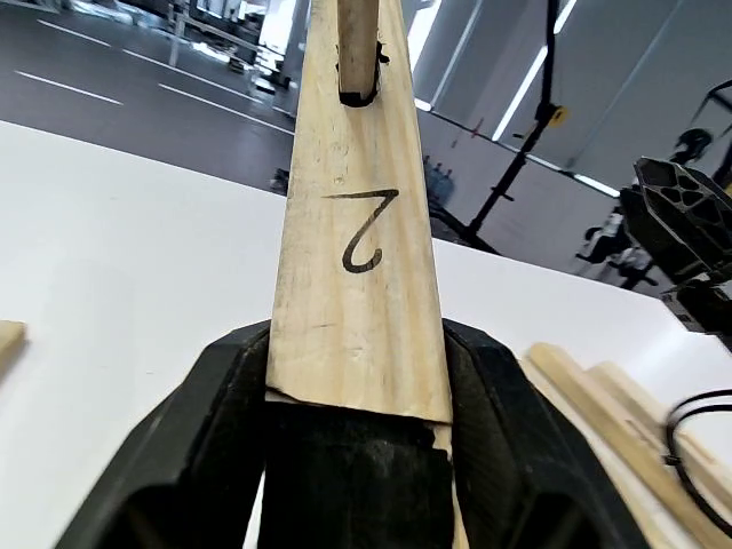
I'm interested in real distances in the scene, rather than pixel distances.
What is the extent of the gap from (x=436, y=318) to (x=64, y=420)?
174 millimetres

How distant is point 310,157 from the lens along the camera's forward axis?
0.110 metres

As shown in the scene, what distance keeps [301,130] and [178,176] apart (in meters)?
0.356

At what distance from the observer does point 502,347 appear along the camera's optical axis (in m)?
0.075

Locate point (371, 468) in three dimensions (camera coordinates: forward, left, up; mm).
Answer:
(68, -1, -33)

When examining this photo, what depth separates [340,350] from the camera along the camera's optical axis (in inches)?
3.07

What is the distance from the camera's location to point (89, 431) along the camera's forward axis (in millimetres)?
155

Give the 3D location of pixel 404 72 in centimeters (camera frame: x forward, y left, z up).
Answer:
(12.7, -1.4, 8.3)

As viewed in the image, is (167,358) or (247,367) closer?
(247,367)

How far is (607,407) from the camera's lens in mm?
308

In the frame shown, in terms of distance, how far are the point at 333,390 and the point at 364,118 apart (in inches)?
3.58

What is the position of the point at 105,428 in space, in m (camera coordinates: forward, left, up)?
(0.159, 0.119, -0.059)

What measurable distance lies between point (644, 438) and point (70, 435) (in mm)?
391

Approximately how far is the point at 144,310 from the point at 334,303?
7.66 inches

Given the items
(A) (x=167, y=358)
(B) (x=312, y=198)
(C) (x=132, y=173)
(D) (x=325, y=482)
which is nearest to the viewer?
(D) (x=325, y=482)

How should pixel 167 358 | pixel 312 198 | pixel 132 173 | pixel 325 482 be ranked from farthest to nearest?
pixel 132 173 > pixel 167 358 > pixel 312 198 > pixel 325 482

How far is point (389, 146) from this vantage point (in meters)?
0.111

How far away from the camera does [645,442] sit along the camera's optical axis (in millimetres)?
285

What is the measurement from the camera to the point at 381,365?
3.00 inches

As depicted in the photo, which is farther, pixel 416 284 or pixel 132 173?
pixel 132 173

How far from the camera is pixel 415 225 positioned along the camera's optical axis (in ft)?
0.322

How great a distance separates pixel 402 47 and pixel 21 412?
0.220 m

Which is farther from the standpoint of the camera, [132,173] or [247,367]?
[132,173]
